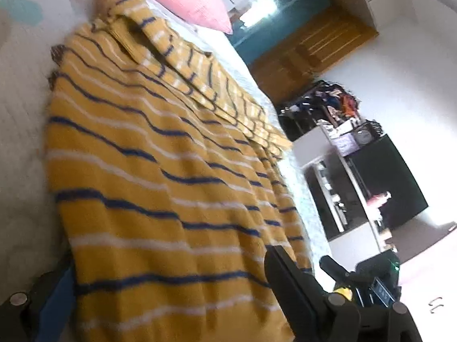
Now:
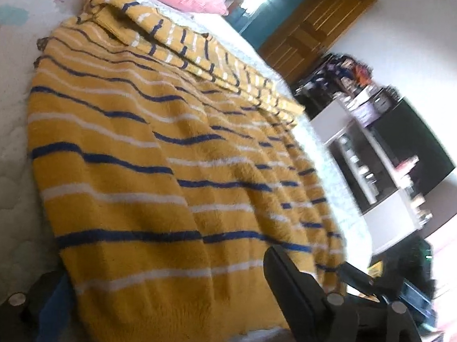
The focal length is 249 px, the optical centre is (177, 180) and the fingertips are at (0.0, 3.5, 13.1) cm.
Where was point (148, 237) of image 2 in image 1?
[156, 278]
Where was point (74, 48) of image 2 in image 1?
[89, 64]
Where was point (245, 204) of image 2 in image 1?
[236, 246]
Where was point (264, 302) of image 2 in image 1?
[241, 331]
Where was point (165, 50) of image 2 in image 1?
[173, 73]
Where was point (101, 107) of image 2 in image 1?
[117, 144]
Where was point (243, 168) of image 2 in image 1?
[239, 214]
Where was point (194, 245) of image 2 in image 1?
[194, 287]
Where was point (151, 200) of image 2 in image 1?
[162, 247]
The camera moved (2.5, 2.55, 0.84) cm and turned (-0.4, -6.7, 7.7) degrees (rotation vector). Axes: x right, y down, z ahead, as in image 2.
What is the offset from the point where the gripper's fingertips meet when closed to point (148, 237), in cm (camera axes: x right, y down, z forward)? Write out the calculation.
Match in image 1: (156, 278)
Lens distortion: small
With the camera's turn undone = (156, 278) rotated by (0.4, 6.7, -7.7) degrees = (198, 276)
Shift in x = 198 - 148 = 50 px
Pixels from centre = 198 - 177 = 21 px
Depth = (focal length · move right - pixels from centre · move ahead) / shift = (249 · 2.5 - 21 · 0.84) / 50 = (622.5 - 17.64) / 50 = 604.86 / 50 = 12.1 cm
Right of the camera = (x - centre x) · depth / focal length = (148 - 177) · 12.1 / 249 = -1.4 cm
Down from the camera = (y - centre y) · depth / focal length = (237 - 180) · 12.1 / 249 = 2.8 cm
From the fingertips = (right, down, depth) - fingertips = (-1.4, 2.8, 12.1) - (0.0, 3.5, 13.1) = (-1.4, -0.7, -1.0) cm
Between the fingers? yes
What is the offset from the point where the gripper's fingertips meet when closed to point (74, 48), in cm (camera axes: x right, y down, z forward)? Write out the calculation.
Match in image 1: (89, 64)
Lens distortion: too large to triangulate
Depth ≈ 17.7 cm
Right of the camera ≈ -8.7 cm
Down from the camera ≈ -11.3 cm
From the fingertips = (right, down, depth) - fingertips = (-8.7, -11.3, 17.7) - (0.0, 3.5, 13.1) = (-8.7, -14.8, 4.6) cm
Between the fingers? no
